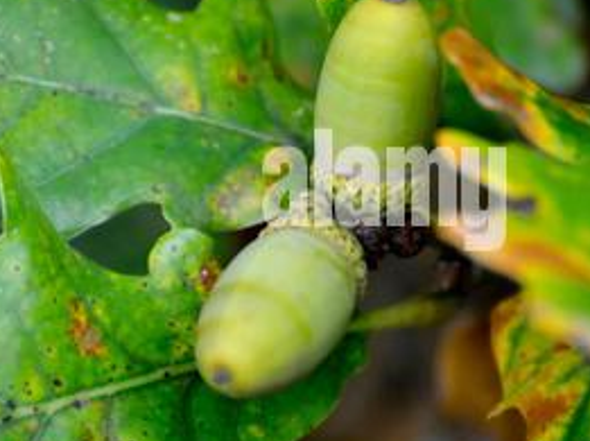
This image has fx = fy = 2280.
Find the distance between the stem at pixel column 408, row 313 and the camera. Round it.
approx. 0.29 metres

